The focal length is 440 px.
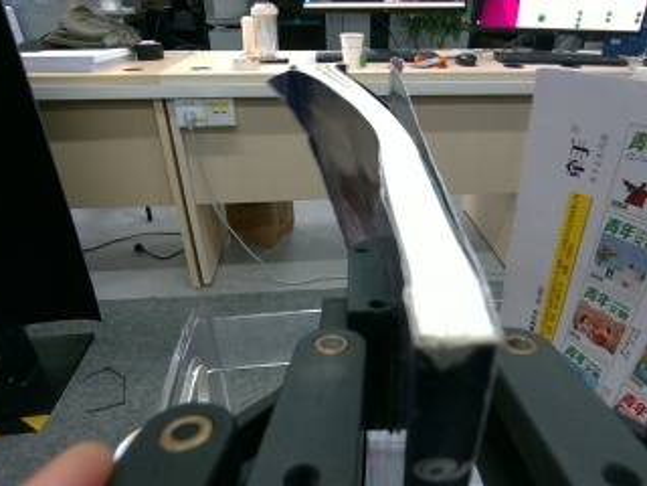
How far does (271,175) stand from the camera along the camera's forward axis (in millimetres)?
1460

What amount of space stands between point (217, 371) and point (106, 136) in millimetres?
1313

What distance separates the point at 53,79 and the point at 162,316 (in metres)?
0.77

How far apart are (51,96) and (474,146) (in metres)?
1.28

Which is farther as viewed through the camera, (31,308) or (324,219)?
(324,219)

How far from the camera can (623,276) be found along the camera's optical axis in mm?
171

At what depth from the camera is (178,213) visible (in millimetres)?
1511

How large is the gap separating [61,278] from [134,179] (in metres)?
0.41

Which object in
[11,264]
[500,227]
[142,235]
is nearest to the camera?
[11,264]

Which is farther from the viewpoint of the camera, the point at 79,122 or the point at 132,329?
the point at 132,329

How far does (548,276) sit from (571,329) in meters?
0.03

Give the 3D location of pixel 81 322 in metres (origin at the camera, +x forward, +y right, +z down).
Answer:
(1.497, -0.780, 0.260)

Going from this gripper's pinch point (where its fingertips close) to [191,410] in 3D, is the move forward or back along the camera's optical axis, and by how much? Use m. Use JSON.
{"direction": "back", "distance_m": 0.049}

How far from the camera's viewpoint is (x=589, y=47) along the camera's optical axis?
1587 mm

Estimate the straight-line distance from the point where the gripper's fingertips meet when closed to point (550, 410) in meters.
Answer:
0.06

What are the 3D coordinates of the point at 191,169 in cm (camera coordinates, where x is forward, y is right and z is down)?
(144.1, -41.7, -23.5)

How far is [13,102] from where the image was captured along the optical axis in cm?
94.7

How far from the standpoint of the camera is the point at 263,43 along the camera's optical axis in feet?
5.02

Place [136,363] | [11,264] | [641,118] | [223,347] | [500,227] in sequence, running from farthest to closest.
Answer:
[500,227], [136,363], [11,264], [223,347], [641,118]

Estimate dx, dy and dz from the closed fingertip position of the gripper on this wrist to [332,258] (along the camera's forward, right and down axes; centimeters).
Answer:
(169.9, 2.1, 5.5)

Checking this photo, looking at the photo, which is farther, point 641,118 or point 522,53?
point 522,53

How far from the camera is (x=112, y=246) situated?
194.0 cm

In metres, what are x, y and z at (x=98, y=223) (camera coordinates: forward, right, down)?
(2.128, -1.036, -0.089)

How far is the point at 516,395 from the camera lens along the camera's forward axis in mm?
59

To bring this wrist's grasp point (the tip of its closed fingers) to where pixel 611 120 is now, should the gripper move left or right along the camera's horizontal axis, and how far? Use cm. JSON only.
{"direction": "right", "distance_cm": 8.8}

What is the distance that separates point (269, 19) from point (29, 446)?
4.580ft

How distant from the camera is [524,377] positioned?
0.204 feet
